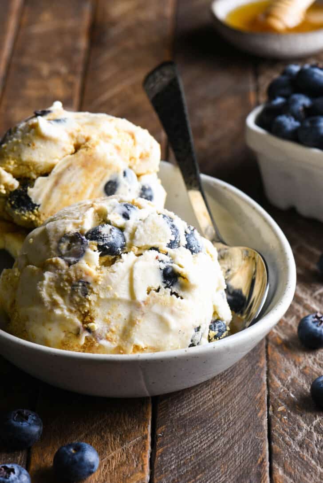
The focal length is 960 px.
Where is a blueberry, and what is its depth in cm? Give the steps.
Location: (107, 239)
Endpoints: (89, 229), (124, 248)
Size in pixels = √((124 − 89)² + (248 − 229)²) = 40 px
True size ≈ 1.5 cm
Depth = focal length × true size / size in pixels = 960 × 1.5 / 40 = 36.0 cm
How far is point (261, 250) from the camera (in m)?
0.407
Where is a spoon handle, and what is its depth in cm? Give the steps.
Location: (179, 138)
Endpoints: (158, 66), (213, 241)
Size in pixels = √((213 − 158)² + (241 − 66)²) = 183 px
True size ≈ 8.7 cm
Depth = focal length × true size / size in pixels = 960 × 8.7 / 183 = 45.6 cm
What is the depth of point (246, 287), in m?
0.396
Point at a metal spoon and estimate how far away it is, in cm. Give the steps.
Location: (182, 144)
Endpoints: (155, 69), (255, 317)
Size in pixels = √((255 − 155)² + (317 − 69)²) = 267 px
True size ≈ 12.0 cm
Depth = focal length × true size / size in pixels = 960 × 12.0 / 267 = 43.1 cm
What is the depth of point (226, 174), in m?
0.520
